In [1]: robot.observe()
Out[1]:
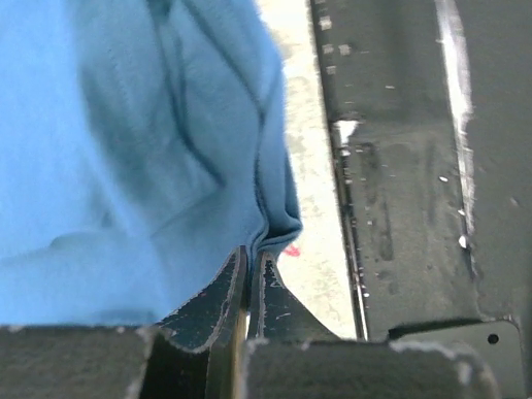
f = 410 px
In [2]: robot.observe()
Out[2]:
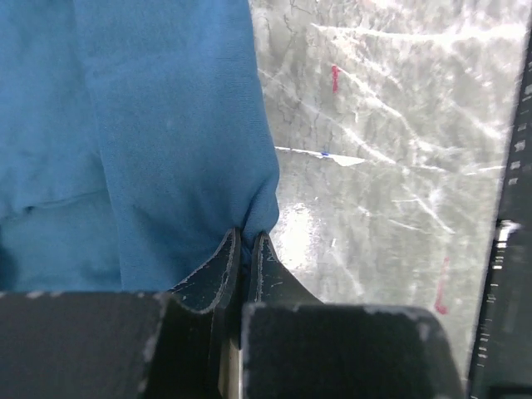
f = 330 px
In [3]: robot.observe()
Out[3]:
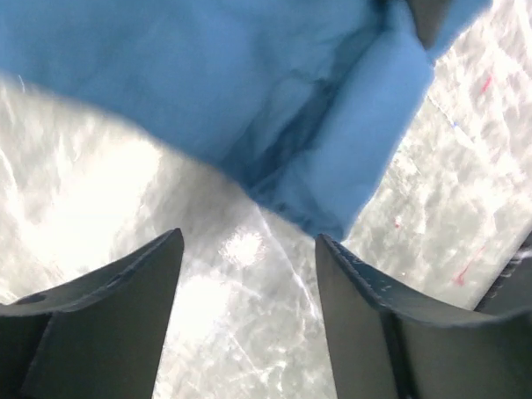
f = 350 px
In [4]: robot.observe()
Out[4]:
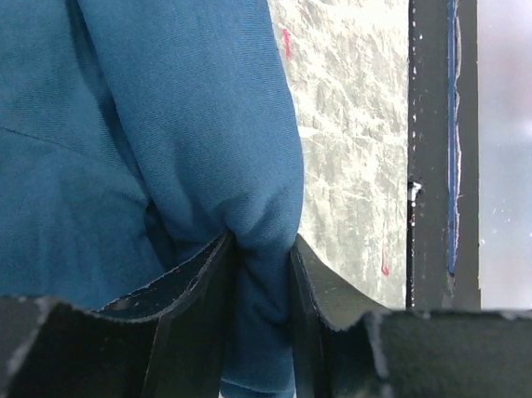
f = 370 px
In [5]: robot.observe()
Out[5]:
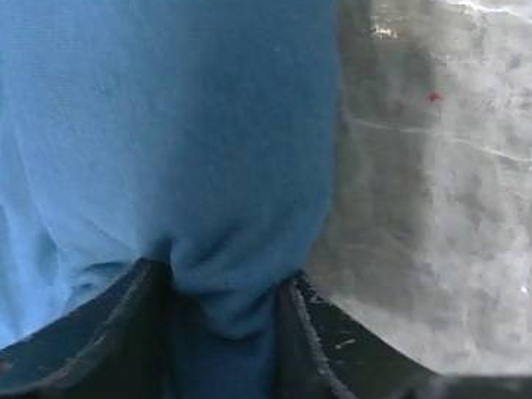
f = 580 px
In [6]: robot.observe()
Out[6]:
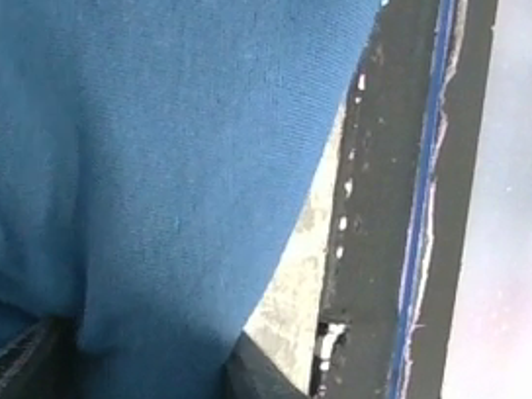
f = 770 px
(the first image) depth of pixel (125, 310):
212mm
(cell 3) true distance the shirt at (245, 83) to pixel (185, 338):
191mm
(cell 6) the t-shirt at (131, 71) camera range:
119mm
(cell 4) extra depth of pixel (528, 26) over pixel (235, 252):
327mm
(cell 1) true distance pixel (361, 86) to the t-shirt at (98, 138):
139mm
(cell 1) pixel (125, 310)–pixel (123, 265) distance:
25mm
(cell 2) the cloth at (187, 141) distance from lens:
158mm
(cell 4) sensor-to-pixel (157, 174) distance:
135mm
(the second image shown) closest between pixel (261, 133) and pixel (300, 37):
pixel (261, 133)
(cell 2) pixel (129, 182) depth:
162mm
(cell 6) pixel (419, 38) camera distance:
321mm
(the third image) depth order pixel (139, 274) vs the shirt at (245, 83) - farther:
the shirt at (245, 83)
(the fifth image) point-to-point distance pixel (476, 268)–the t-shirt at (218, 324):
63mm
